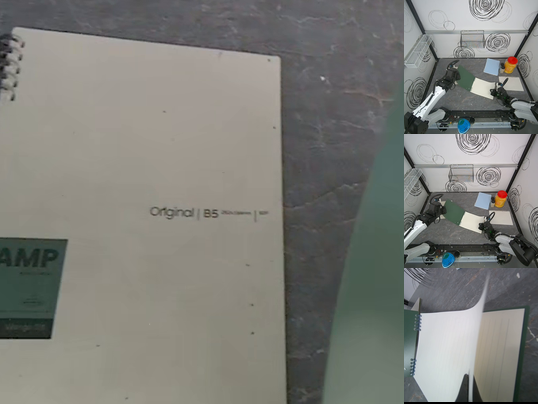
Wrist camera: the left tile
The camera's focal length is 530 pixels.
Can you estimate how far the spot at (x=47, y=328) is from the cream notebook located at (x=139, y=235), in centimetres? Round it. Straight line: 7 centimetres.
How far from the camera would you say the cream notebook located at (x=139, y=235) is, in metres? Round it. The cream notebook located at (x=139, y=235) sits about 0.35 metres away.
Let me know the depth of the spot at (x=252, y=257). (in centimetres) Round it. Its depth is about 34 centimetres.
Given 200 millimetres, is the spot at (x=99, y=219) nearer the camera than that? no
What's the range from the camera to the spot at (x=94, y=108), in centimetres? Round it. That's 38 centimetres.
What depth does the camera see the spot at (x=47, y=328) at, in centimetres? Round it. Somewhere near 33 centimetres.
